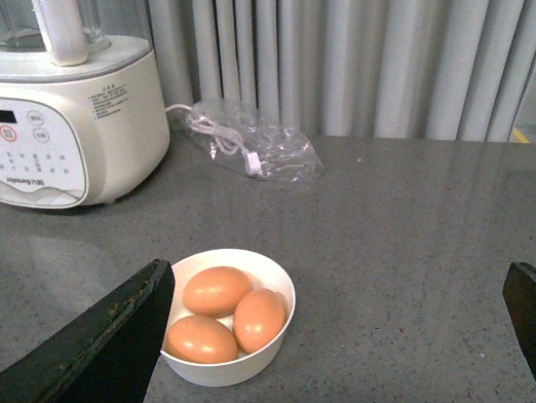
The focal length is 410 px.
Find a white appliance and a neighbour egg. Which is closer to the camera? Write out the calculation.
White appliance: at (68, 123), depth ≈ 41.8 cm
Neighbour egg: at (196, 339), depth ≈ 29.7 cm
Comparison: 29.7 < 41.8
Closer to the camera: neighbour egg
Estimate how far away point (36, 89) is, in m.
0.409
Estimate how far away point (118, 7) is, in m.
0.542
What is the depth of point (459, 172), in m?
0.607
